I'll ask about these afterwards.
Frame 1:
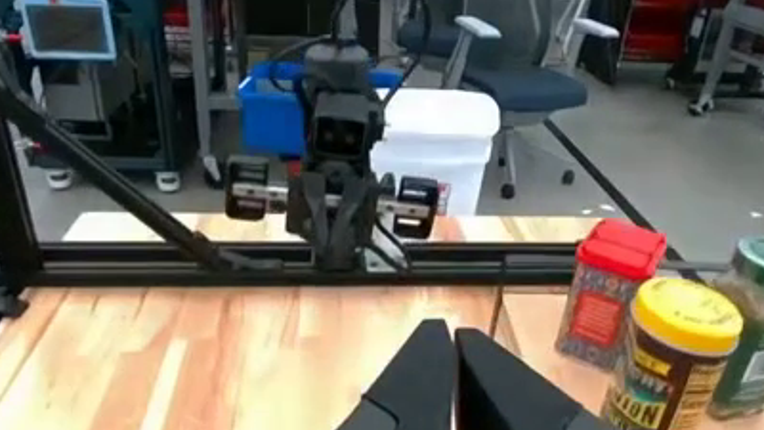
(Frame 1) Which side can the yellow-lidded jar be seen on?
Right
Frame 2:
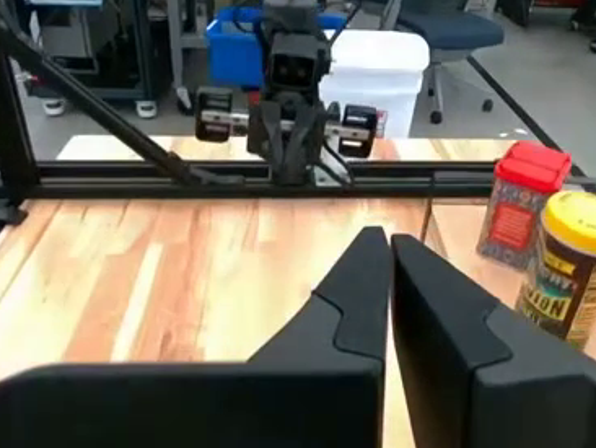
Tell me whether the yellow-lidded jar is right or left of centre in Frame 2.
Right
